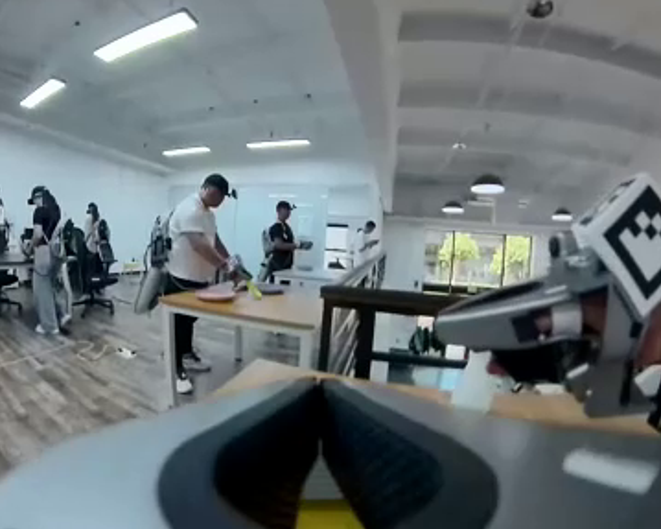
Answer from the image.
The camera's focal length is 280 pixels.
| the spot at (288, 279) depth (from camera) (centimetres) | 327.1 |
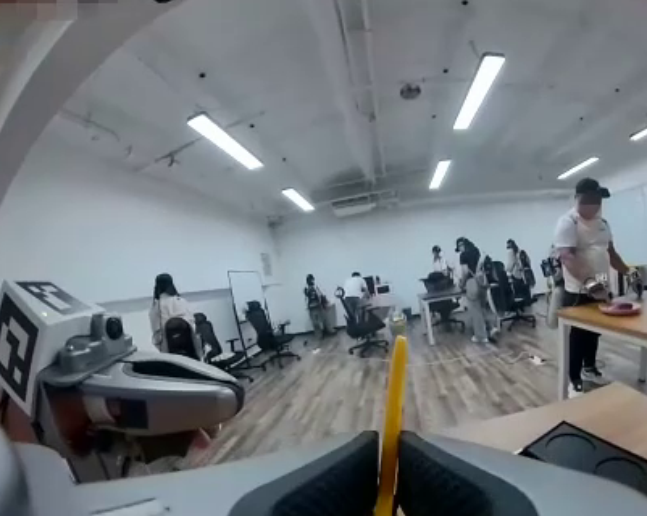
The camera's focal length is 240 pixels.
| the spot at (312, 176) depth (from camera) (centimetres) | 496.3 |
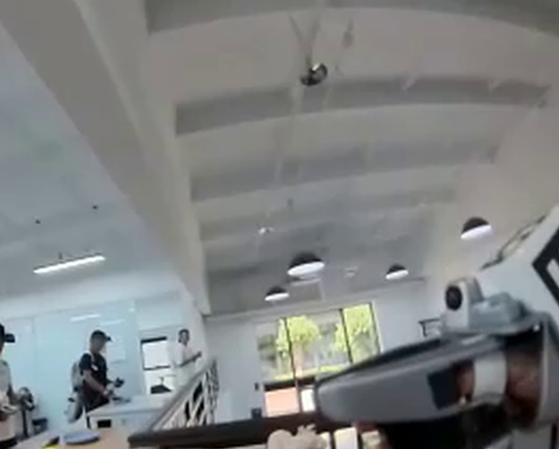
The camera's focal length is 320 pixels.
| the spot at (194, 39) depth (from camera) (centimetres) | 280.7 |
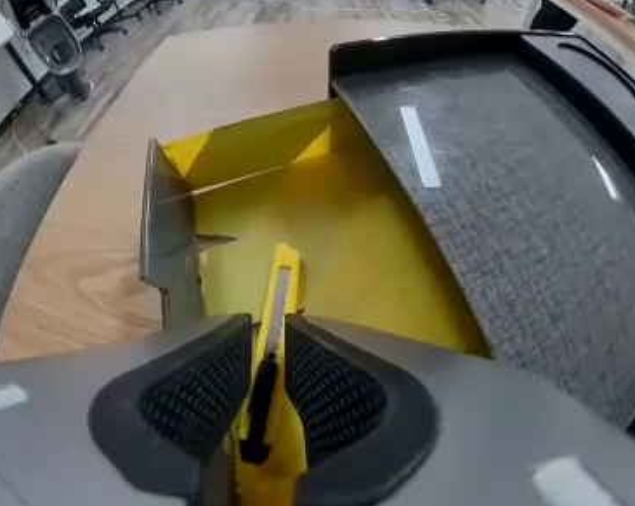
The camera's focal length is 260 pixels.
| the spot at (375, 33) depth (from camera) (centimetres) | 25.2 |
